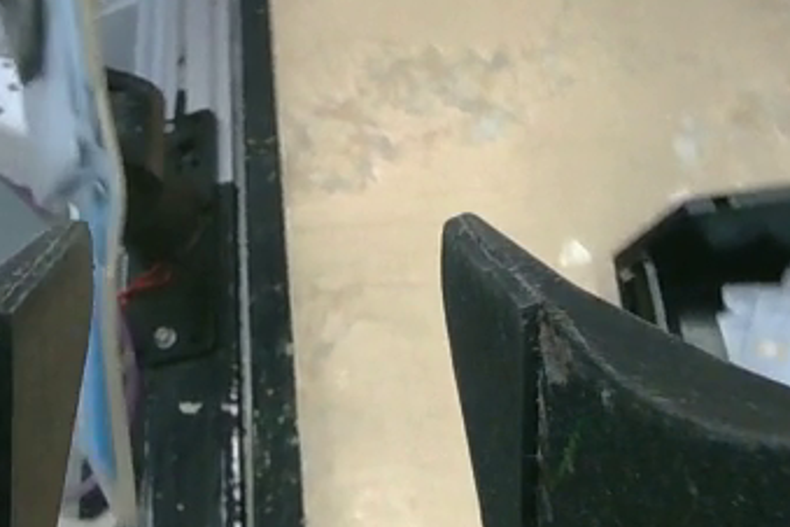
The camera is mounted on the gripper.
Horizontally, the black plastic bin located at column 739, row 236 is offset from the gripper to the right.
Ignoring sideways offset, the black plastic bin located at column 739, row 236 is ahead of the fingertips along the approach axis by 15.6 centimeters.
